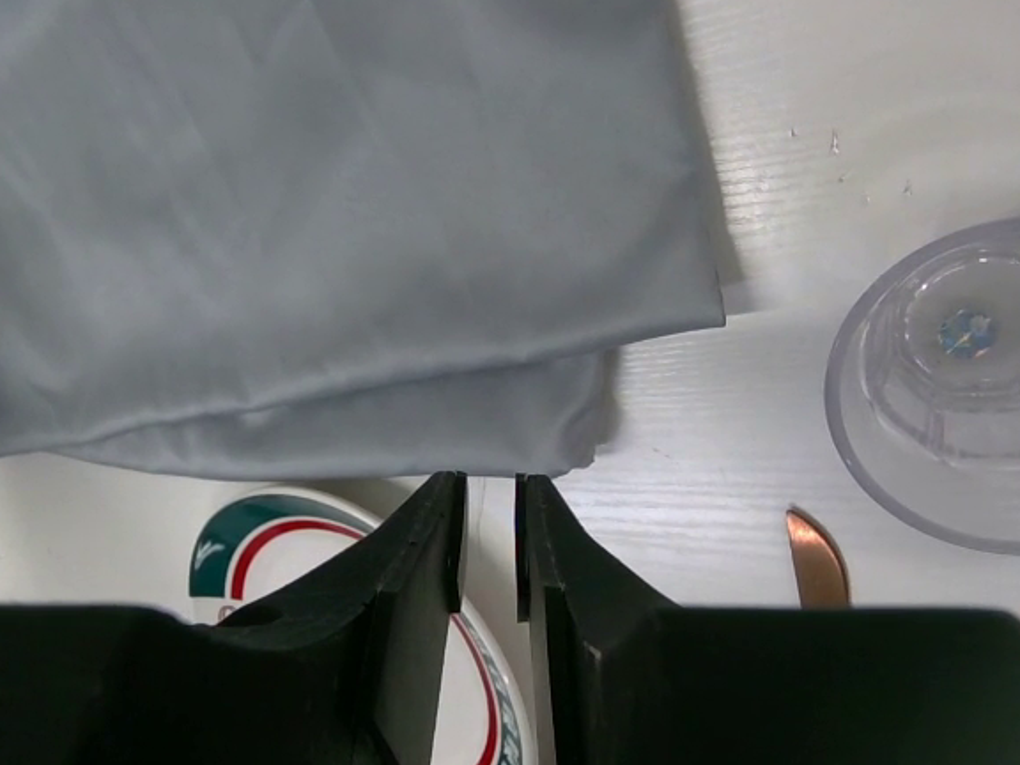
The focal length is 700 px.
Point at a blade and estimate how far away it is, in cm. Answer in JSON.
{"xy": [817, 560], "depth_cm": 22.3}
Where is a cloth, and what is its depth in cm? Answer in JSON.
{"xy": [266, 229], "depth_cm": 27.8}
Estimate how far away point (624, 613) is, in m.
0.03
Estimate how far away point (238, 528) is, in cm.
33.0
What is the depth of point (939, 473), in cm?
19.9
